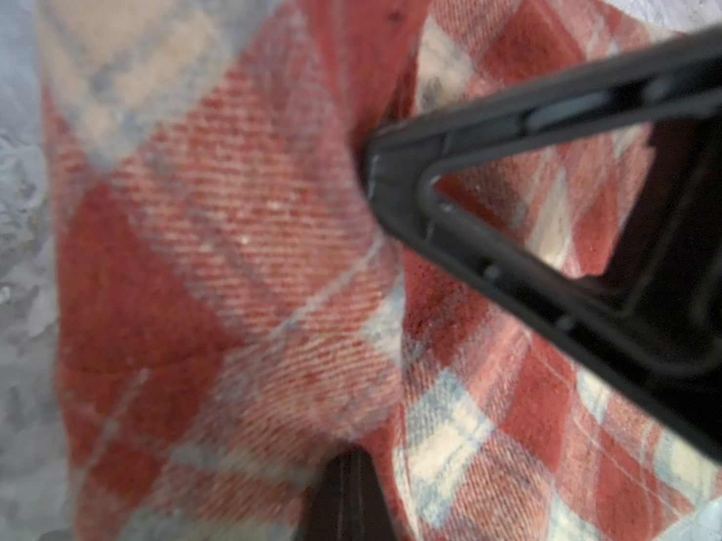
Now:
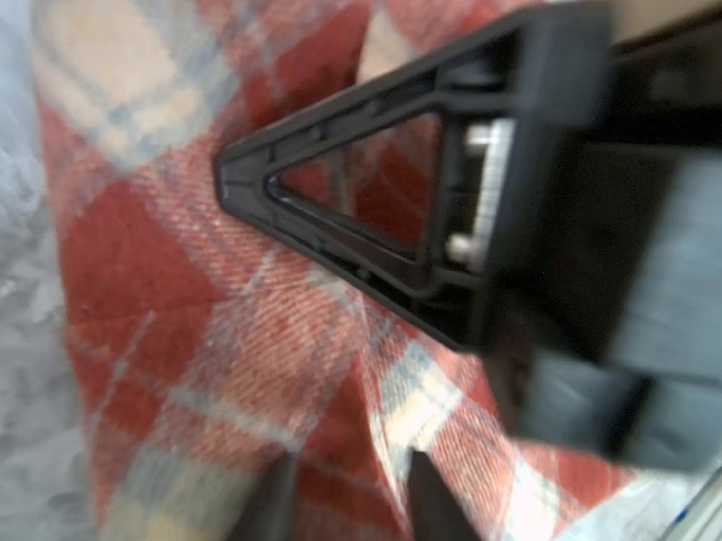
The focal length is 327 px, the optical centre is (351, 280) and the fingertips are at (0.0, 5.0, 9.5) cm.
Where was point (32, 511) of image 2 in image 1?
out of view
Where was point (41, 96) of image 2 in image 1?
[43, 73]
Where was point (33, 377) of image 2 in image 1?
[27, 398]
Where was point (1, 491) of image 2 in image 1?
out of view
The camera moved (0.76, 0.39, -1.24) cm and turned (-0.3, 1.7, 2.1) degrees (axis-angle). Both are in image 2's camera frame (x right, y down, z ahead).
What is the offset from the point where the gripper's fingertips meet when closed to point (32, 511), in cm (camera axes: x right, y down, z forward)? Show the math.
Same point in image 1: out of view, so can't triangulate
Depth by eye ≈ 8.4 cm
Right of the camera ≈ -8.2 cm
Down from the camera ≈ 5.6 cm
Offset = (right, down, depth) − fingertips = (-8.2, 5.6, 8.4) − (0.0, 5.0, 9.5) = (-8.2, 0.6, -1.1) cm
Between the fingers? no
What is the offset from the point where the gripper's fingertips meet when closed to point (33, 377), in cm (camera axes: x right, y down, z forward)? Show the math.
Same point in image 1: (27, 398)
Lens distortion: small
Corrected for the turn = (27, 398) rotated by (0.3, -1.7, -2.1) degrees = (13, 412)
Shift in y = 412 − 377 = 35 px
Pixels from centre = 412 − 280 = 132 px
Depth = (focal length × move down − pixels from centre × move ahead) / shift = (327 × 0.39 − 132 × (-1.24)) / 35 = (127.53 − (-163.68)) / 35 = 291.21 / 35 = 8.3 cm
Right of the camera ≈ -8.1 cm
Down from the camera ≈ 2.3 cm
Offset = (right, down, depth) − fingertips = (-8.1, 2.3, 8.3) − (0.0, 5.0, 9.5) = (-8.1, -2.7, -1.2) cm
Between the fingers? no
